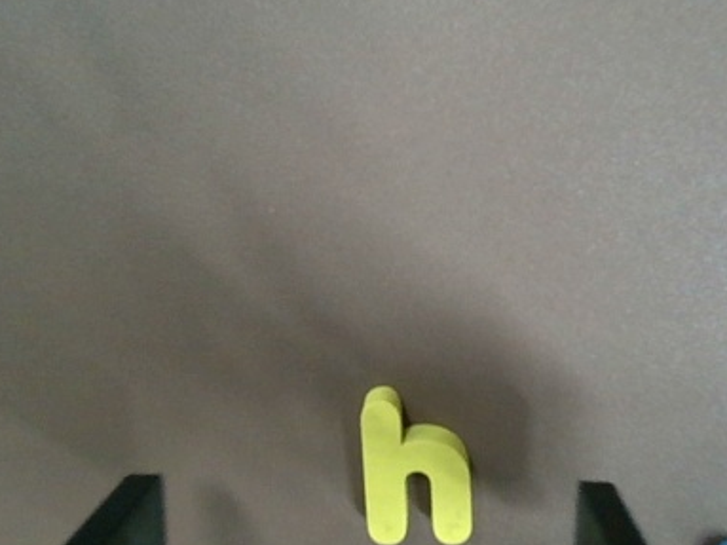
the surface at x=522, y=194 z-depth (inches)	6.1
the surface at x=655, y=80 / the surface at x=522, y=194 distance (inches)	1.4
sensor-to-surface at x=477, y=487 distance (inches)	6.6
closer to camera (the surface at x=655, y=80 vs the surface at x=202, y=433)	surface at x=655, y=80
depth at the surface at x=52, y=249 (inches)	6.6
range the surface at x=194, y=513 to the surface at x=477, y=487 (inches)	2.6
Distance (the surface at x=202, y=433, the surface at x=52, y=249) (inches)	2.1
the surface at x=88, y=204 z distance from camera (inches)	6.5
